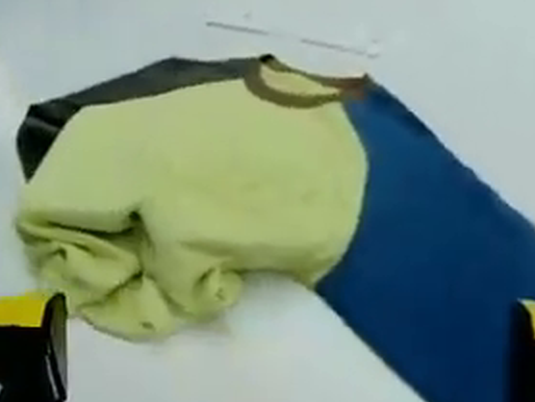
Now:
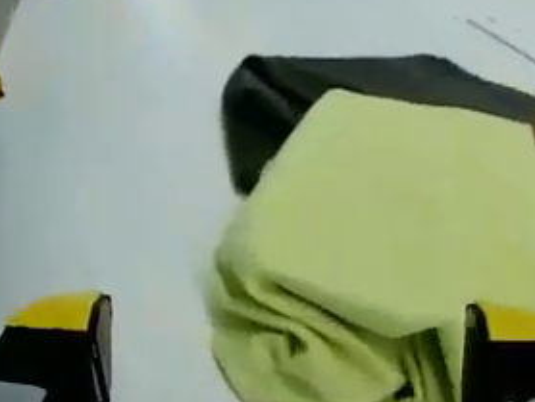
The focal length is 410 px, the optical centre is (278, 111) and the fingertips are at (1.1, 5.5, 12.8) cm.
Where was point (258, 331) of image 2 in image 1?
[46, 260]
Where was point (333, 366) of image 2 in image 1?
[92, 263]
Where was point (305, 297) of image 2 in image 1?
[66, 226]
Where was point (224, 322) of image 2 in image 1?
[33, 270]
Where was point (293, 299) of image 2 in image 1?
[58, 227]
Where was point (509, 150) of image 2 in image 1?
[224, 101]
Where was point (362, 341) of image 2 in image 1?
[106, 241]
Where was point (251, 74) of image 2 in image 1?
[32, 118]
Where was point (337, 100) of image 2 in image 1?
[86, 113]
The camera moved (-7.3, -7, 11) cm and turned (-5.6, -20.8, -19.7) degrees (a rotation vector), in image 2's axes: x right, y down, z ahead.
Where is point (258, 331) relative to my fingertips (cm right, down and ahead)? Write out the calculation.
In image 1: (46, 260)
Lens distortion: significant, but it mostly cancels in the depth
With the camera's turn undone = (46, 260) rotated by (5.6, 20.8, 19.7) degrees = (192, 150)
Shift in y = 150 - 331 = -181 px
Pixels from centre = 150 - 111 = 39 px
Depth = (focal length * move down - pixels from centre * move ahead) / shift = (410 * (-7) - 39 * 11) / (-181) = (-2870 - 429) / (-181) = -3299 / (-181) = 18.2 cm
Right of the camera ~ -1.0 cm
Down from the camera ~ 10.9 cm
From the fingertips = (right, down, depth) - fingertips = (-1.0, 10.9, 18.2) - (1.1, 5.5, 12.8) = (-2.1, 5.4, 5.4) cm
Between the fingers? no
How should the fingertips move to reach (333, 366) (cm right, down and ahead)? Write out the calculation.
In image 1: (92, 263)
Lens distortion: too large to triangulate
Depth ~ 15.5 cm
Right of the camera ~ 2.5 cm
Down from the camera ~ 11.3 cm
From the fingertips = (right, down, depth) - fingertips = (2.5, 11.3, 15.5) - (1.1, 5.5, 12.8) = (1.4, 5.8, 2.7) cm
Between the fingers? no
